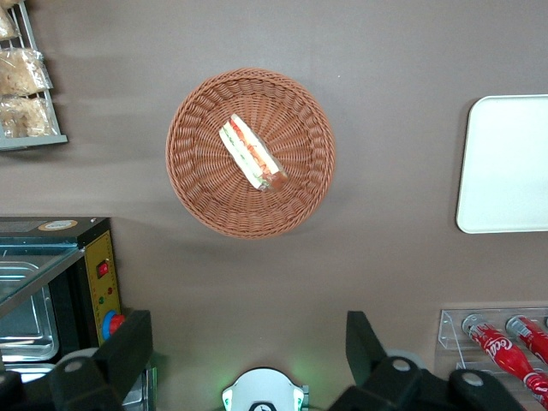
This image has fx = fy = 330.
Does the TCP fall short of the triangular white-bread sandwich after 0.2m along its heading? yep
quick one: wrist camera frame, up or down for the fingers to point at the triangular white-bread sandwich up
